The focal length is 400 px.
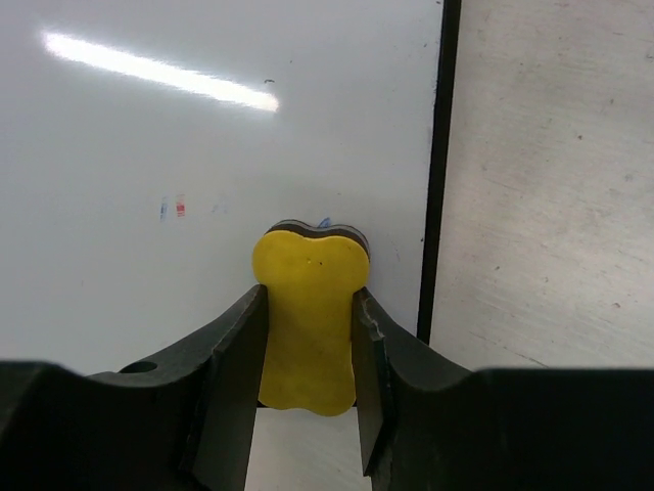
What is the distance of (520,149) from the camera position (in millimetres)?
169

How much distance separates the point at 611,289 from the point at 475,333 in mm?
54

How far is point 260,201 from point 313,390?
0.10m

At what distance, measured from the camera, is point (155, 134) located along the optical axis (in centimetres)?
23.8

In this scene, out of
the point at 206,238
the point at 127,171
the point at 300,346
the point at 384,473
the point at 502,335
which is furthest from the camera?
the point at 127,171

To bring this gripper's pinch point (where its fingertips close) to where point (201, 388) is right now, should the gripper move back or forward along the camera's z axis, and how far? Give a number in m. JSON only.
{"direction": "back", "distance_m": 0.079}

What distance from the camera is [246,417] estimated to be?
10.8 cm

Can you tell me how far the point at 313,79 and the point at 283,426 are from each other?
175 mm

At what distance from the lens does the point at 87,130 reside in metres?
0.26

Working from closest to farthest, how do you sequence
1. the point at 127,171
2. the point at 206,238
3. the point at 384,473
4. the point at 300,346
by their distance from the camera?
1. the point at 384,473
2. the point at 300,346
3. the point at 206,238
4. the point at 127,171

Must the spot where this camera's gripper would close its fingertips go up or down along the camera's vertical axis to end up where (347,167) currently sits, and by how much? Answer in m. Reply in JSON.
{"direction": "up", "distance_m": 0.058}

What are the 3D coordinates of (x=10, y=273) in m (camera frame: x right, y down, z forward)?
(-0.220, 0.015, 0.275)

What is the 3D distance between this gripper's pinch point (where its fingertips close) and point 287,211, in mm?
68

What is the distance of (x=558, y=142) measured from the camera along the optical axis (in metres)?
0.16

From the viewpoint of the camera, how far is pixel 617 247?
15.4cm

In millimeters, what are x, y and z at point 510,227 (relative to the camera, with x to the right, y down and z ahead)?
(77, -10, 168)

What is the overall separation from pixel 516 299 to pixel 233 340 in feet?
0.41

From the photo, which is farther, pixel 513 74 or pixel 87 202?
pixel 87 202

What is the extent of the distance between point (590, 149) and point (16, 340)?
35.0 cm

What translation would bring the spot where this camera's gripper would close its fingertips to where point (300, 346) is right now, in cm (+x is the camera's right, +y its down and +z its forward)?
(-0.3, 1.7, -0.5)

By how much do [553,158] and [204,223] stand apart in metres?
0.17

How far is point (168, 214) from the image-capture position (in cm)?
23.1

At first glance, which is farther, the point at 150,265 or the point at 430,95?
the point at 150,265

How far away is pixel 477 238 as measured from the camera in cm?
17.2

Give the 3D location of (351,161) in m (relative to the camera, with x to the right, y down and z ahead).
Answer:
(0.011, -0.044, 0.195)

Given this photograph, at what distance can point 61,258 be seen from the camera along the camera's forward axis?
25.9 cm

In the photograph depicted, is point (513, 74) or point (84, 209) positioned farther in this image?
point (84, 209)
